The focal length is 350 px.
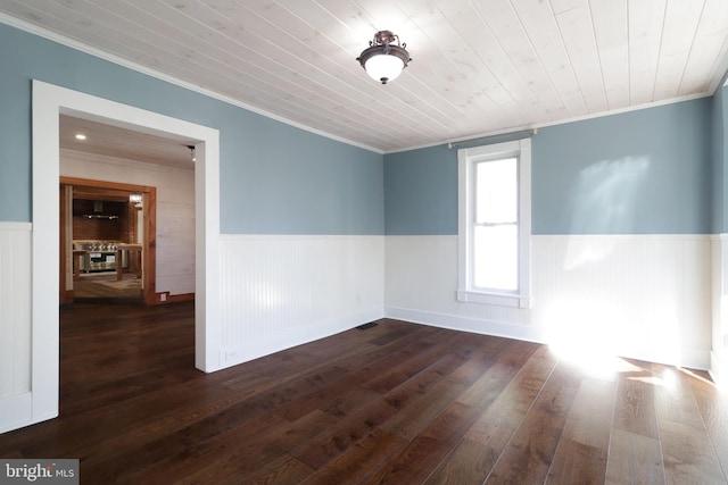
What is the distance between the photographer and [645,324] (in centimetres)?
345

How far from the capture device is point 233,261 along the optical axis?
10.9ft

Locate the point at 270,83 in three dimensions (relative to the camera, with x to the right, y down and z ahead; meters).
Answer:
(-0.80, -1.35, 2.95)

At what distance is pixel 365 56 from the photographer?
89.9 inches

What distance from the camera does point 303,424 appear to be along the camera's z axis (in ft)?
7.41

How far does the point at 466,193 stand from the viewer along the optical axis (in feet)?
14.8

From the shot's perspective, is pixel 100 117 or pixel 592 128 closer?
pixel 100 117

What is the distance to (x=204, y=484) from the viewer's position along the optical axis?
1693 mm

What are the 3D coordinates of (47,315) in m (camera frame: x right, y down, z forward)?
(-2.07, 0.48, 2.27)

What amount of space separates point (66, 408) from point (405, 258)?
154 inches

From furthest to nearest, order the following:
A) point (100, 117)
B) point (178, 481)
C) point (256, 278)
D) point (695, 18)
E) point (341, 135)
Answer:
point (341, 135) > point (256, 278) > point (100, 117) > point (695, 18) > point (178, 481)

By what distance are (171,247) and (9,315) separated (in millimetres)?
4575

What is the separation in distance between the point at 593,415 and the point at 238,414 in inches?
95.7

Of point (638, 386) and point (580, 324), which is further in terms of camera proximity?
point (580, 324)

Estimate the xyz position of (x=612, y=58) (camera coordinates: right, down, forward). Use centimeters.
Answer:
(181, -134, 253)

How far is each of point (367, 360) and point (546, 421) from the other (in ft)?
5.35

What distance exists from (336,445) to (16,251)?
2301 millimetres

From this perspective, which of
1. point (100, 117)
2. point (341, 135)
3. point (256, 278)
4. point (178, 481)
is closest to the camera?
point (178, 481)

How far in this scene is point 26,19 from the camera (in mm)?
2113

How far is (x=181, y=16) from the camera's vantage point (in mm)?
2049

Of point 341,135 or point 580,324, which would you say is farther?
point 341,135

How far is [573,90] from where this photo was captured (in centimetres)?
308

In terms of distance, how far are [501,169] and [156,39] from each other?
3766 millimetres
